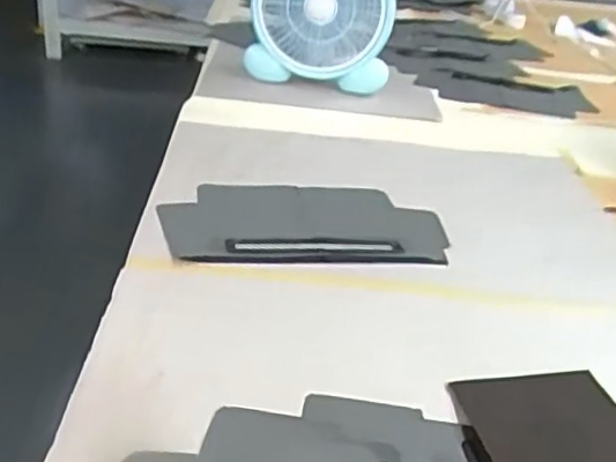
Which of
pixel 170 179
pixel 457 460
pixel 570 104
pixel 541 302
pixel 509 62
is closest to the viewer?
pixel 457 460

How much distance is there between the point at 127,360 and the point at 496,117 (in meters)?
0.696

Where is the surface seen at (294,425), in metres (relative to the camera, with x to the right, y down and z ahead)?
(-0.009, 0.128, 0.463)

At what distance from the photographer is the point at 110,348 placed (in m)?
0.519

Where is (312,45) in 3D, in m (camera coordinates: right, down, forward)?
(0.007, -0.277, 1.046)

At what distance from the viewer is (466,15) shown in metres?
1.467

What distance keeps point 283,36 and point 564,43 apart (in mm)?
639

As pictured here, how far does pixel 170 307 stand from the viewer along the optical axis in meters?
0.568

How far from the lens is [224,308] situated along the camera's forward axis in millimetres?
569

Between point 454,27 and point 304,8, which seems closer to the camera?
point 304,8

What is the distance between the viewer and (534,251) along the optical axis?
70.7cm

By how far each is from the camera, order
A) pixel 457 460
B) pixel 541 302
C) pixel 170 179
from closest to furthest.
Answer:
pixel 457 460 → pixel 541 302 → pixel 170 179

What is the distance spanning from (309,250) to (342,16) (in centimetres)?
49.6

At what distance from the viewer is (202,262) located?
63.0cm

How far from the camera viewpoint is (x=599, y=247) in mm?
730

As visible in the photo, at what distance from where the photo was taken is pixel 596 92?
1.081m

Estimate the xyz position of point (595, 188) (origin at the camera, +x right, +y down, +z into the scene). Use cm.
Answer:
(34.6, -5.1, 84.6)

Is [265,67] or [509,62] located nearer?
[265,67]

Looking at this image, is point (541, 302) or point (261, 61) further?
point (261, 61)

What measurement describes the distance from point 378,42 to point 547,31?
595 mm

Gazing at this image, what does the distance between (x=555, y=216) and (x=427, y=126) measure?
0.256 m

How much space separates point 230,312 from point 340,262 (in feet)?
0.436

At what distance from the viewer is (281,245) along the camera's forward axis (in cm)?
66.8
